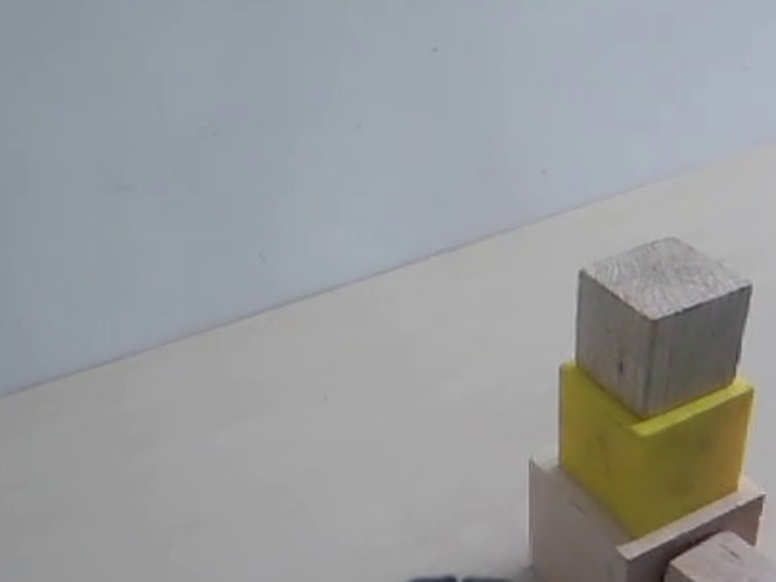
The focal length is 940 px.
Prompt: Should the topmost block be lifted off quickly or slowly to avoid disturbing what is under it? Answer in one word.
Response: Slowly

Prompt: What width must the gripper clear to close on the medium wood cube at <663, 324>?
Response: 2.8 inches

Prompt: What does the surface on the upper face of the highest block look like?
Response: Rough, speckled wood grain

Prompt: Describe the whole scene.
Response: A stack of three blocks stands at the right on a pale surface, with a grey wooden block on top, a yellow one in the middle and a pale wood one below. Part of another pale wood block shows at the bottom right corner. Behind them is a plain bluish-grey wall, and the rest of the surface is mostly empty.

